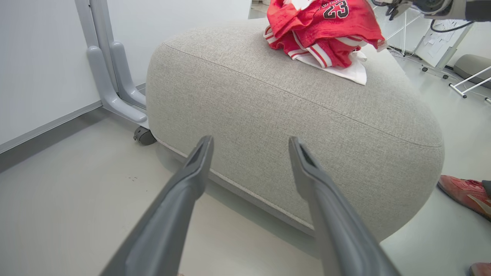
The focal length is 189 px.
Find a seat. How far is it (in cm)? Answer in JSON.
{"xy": [291, 115], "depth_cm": 26.8}
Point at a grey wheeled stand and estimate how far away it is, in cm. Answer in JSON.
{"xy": [114, 76], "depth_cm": 55.5}
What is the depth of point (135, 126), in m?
0.594
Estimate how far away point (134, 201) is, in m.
0.421
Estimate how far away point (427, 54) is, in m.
2.366
